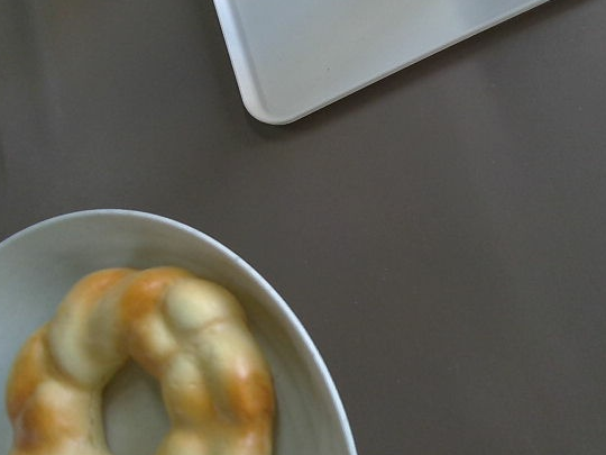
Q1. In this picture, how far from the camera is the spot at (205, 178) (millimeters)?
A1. Approximately 435mm.

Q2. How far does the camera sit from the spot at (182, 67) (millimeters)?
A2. Approximately 464mm.

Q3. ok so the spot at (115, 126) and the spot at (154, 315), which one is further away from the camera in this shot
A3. The spot at (115, 126).

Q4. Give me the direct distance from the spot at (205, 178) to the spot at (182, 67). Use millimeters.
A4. Approximately 108mm.

